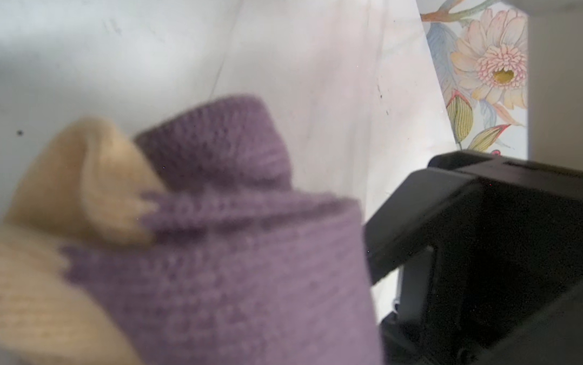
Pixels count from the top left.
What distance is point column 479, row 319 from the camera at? That's 0.129 metres.
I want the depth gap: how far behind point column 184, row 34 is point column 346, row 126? Estimated 0.111 metres.
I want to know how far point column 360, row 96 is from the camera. The camera is 0.268 metres from point column 360, row 96.
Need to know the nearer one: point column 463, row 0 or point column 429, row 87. Point column 429, row 87 is nearer the lens.
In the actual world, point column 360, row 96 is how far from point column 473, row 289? Looks like 0.164 metres.
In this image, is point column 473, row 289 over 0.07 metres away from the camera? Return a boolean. true
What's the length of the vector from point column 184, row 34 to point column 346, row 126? About 0.130 metres, straight-line.
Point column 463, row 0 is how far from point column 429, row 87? 0.171 metres
